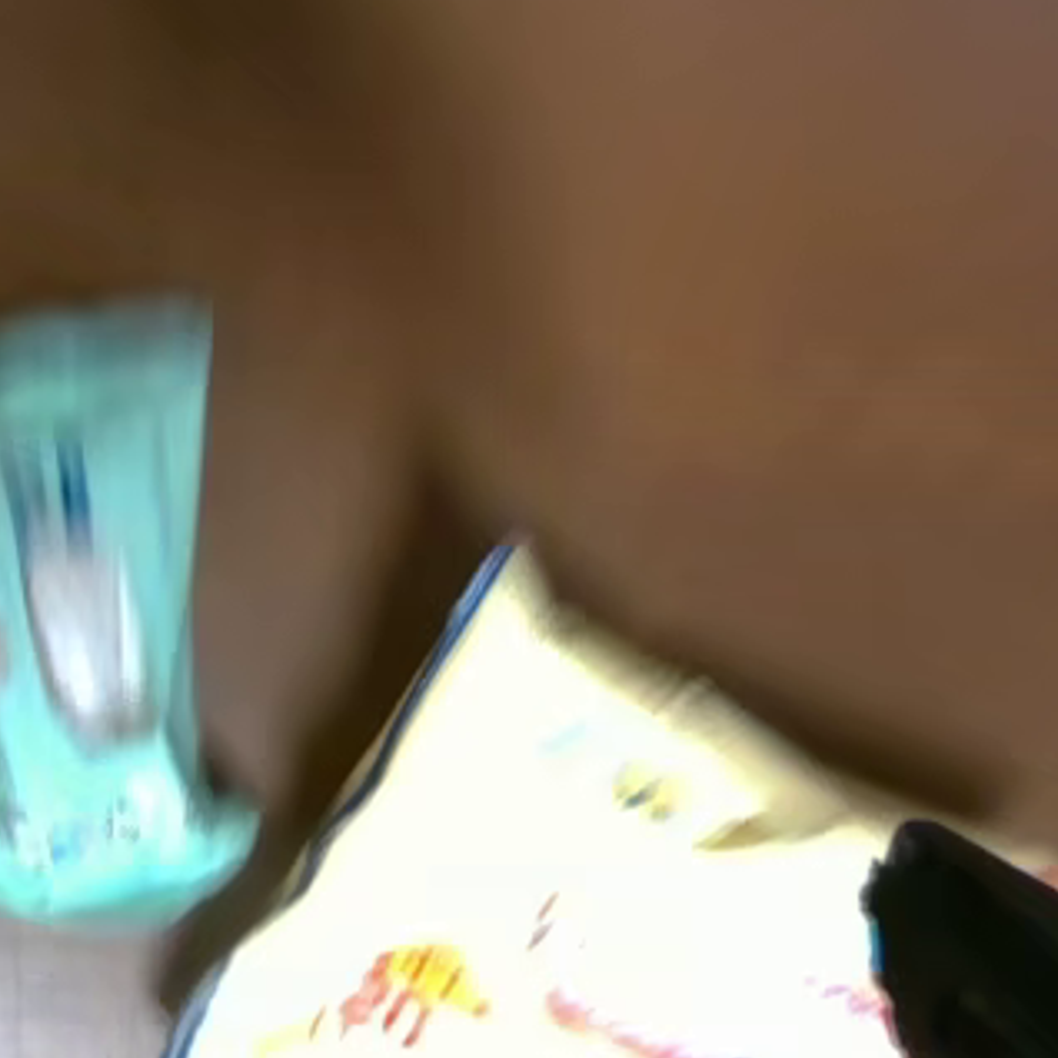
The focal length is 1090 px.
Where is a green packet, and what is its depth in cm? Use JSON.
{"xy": [21, 444], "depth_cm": 20.5}
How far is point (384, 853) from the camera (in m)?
0.228
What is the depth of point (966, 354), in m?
0.329
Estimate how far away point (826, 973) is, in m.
0.250
